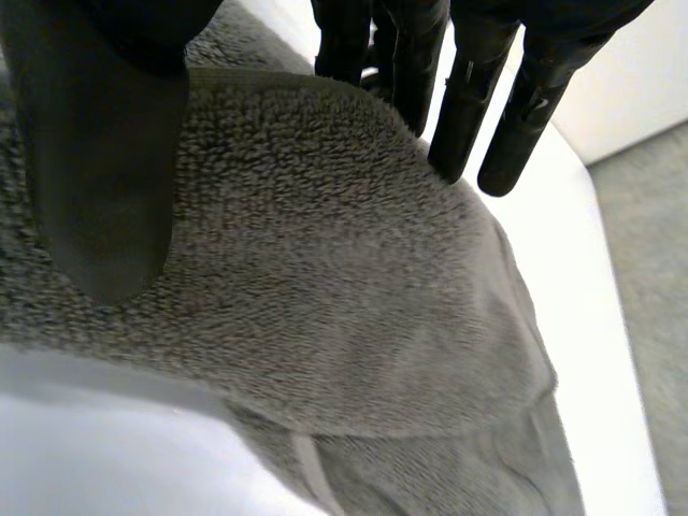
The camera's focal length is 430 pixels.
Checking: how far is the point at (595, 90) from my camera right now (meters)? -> It's about 0.690 meters away.
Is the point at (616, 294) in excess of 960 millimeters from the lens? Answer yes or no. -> no
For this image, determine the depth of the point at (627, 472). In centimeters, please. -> It's 46.2 centimeters away.
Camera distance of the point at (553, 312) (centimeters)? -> Looks like 49.3 centimeters.
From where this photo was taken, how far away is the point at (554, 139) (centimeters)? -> It's about 71.1 centimeters away.
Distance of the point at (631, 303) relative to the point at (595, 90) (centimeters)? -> It comes to 34.9 centimeters.
